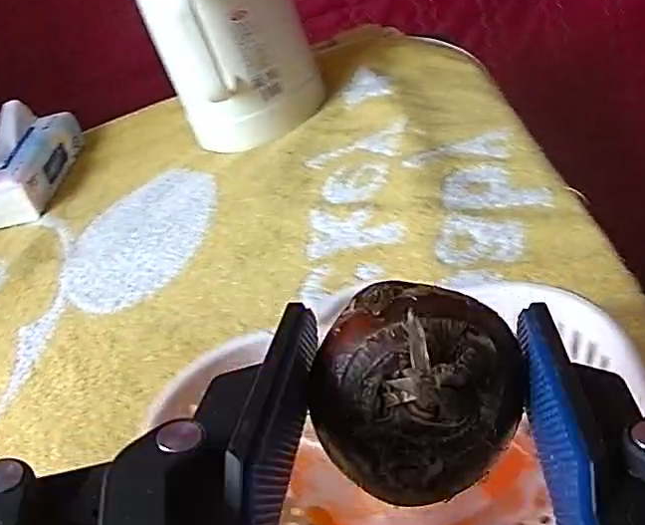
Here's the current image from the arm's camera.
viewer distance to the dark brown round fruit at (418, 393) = 10.3cm
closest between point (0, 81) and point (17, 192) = Point (17, 192)
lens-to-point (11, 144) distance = 57.5cm
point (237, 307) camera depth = 36.1cm
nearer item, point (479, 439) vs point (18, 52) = Point (479, 439)
